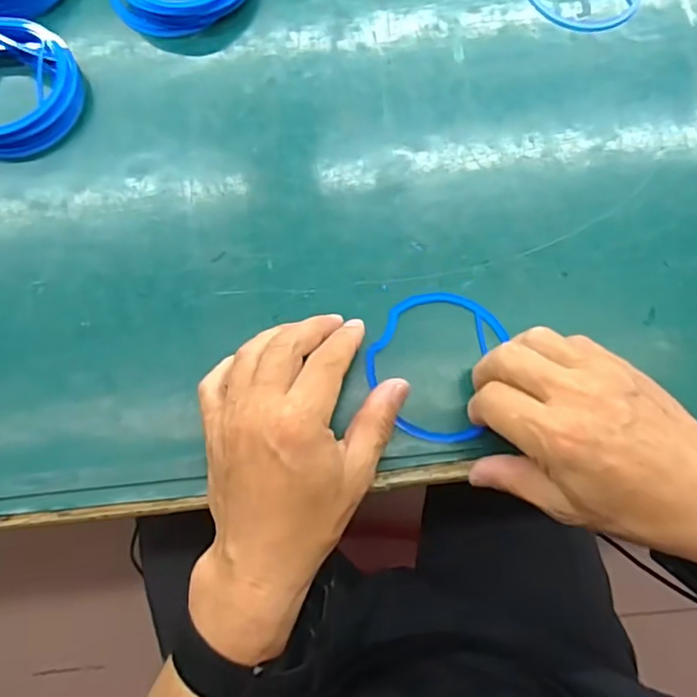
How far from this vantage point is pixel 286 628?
1.041ft

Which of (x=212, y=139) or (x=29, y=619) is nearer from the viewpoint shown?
(x=212, y=139)

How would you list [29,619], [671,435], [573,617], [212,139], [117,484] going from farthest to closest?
[29,619] → [573,617] → [212,139] → [117,484] → [671,435]

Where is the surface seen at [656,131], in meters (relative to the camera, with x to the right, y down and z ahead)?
(0.224, -0.158, 0.416)

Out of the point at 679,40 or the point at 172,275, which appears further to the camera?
the point at 679,40

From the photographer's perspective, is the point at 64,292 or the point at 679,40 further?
the point at 679,40

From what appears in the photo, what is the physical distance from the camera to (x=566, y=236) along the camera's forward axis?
40.0 centimetres

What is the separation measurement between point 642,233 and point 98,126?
0.395 m

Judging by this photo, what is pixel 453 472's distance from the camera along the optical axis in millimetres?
368

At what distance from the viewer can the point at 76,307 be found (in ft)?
1.262

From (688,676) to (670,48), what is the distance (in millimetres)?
1206

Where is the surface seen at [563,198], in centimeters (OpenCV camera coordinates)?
(15.0, -10.6, 40.5)

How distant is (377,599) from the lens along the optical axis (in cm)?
56.0

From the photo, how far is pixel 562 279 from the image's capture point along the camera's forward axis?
1.293ft

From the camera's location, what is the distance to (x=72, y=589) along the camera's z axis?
3.491ft

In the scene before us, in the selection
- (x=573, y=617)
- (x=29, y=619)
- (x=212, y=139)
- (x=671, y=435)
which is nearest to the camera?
(x=671, y=435)

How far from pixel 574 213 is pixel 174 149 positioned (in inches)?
11.24

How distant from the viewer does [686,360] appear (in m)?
0.378

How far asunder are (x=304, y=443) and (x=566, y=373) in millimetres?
140

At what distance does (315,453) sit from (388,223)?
0.170 metres

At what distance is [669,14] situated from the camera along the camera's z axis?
43.7 cm

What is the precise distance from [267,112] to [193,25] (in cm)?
9.7

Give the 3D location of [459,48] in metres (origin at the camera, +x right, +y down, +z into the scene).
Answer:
(0.084, -0.229, 0.429)
